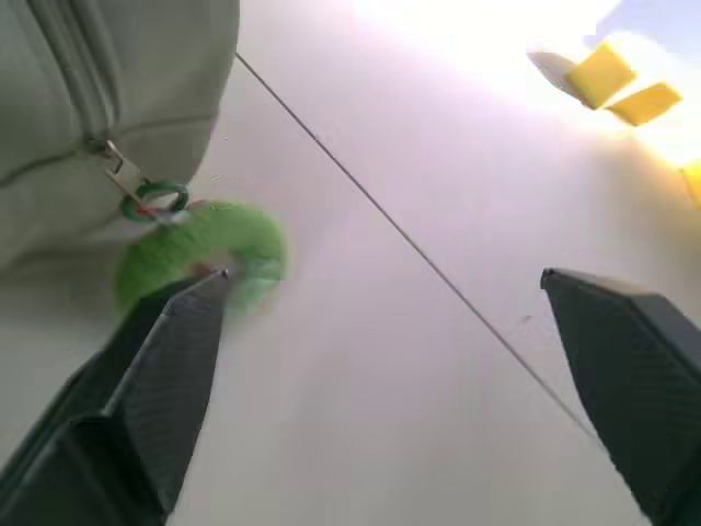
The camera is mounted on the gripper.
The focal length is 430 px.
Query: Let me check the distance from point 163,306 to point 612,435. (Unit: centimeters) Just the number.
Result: 8.1
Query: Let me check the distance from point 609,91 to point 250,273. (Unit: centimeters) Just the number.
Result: 42.6
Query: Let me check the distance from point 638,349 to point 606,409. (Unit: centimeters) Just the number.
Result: 1.5
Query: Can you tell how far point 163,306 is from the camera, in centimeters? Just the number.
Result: 7.3
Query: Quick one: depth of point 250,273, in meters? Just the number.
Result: 0.172
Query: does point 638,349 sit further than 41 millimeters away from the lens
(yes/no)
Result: Yes.
